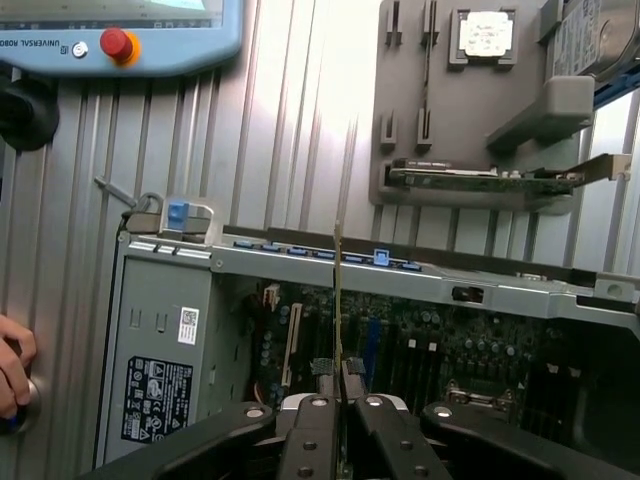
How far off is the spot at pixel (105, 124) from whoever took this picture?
~455 millimeters
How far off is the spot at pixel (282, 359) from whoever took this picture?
~420 millimeters
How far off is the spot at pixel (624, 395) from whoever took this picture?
~329 millimeters
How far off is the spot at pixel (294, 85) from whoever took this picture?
~428 millimeters
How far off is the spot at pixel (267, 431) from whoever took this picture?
~93 millimeters
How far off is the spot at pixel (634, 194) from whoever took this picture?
~393 millimeters
